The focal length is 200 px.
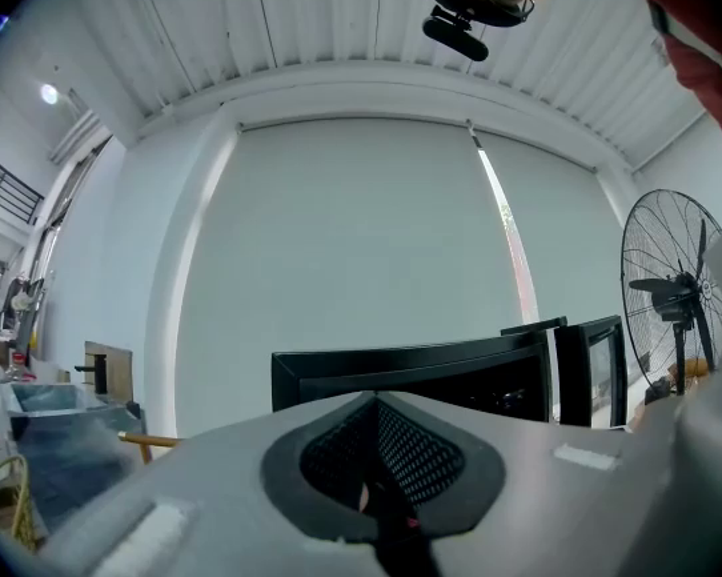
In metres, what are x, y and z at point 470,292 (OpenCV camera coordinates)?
(0.499, 0.016, 0.839)

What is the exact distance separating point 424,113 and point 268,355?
1.776 meters

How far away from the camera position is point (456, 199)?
982mm

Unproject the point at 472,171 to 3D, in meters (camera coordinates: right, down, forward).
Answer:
(0.685, -0.741, 1.055)

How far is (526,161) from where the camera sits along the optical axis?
1.124 metres

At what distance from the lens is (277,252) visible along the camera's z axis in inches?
34.37

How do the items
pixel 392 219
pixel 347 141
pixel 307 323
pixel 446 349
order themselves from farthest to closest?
pixel 347 141 > pixel 392 219 > pixel 307 323 > pixel 446 349

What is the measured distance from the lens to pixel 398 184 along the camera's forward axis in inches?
39.21

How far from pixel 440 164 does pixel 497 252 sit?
2.056 feet

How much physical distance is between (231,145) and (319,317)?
136.1 cm

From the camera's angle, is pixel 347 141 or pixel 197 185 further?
pixel 347 141

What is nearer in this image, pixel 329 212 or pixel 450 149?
pixel 329 212

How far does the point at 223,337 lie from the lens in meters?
0.759

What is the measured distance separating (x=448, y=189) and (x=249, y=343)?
1.242 metres

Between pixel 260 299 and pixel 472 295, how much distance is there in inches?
36.82

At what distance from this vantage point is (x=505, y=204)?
989 millimetres

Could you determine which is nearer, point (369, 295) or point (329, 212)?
point (369, 295)

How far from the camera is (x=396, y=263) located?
868mm

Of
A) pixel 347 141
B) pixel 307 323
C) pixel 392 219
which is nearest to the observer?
pixel 307 323

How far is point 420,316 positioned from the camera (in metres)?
0.805

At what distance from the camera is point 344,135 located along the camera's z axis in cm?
111.6

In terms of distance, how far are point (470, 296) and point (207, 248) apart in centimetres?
130.1

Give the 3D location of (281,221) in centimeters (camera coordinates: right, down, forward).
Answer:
(-38.4, -32.4, 91.9)
